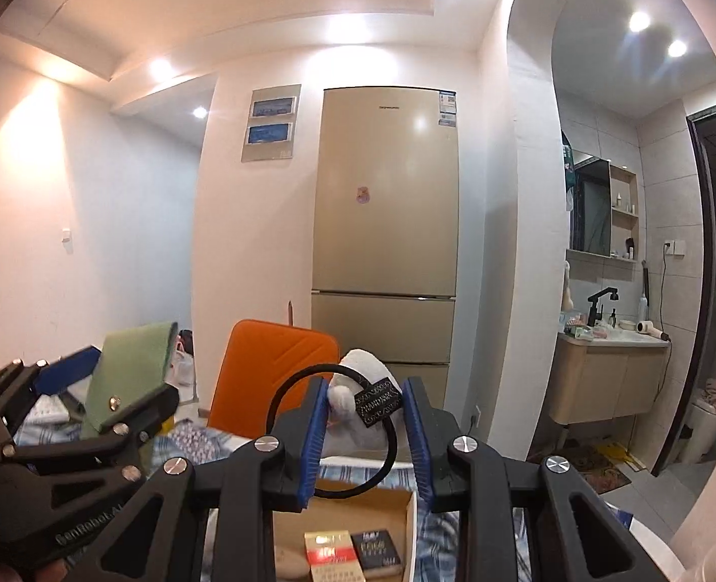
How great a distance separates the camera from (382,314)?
108.8 cm

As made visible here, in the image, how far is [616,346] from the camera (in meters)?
1.027

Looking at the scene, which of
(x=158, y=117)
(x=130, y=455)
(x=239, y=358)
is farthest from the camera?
(x=158, y=117)

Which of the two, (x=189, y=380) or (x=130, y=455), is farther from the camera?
(x=189, y=380)

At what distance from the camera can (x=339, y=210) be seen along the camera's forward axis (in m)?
1.074

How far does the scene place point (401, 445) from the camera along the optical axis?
11.9 cm

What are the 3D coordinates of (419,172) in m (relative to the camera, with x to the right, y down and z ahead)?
(0.214, -0.422, 1.033)

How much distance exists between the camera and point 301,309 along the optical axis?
1.651 m

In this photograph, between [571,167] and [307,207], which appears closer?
[571,167]

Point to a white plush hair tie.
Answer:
(342, 400)

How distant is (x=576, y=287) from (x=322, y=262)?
141.0 centimetres

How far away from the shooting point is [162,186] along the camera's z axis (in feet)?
8.857

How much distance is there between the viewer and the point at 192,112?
7.210 ft

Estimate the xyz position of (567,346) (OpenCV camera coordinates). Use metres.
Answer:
(0.906, 0.233, 1.107)

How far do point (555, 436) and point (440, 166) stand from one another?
169.8cm

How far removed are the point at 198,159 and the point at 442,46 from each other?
297.9 cm

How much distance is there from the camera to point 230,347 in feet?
2.607

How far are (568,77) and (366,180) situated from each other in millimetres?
1556
